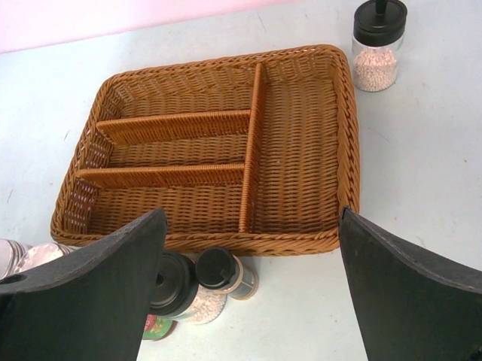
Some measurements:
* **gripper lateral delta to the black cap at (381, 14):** Right: 15.7 cm
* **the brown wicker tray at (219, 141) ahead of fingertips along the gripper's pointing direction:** 27.7 cm
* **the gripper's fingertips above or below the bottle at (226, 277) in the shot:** Above
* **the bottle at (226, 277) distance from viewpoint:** 30.1 cm
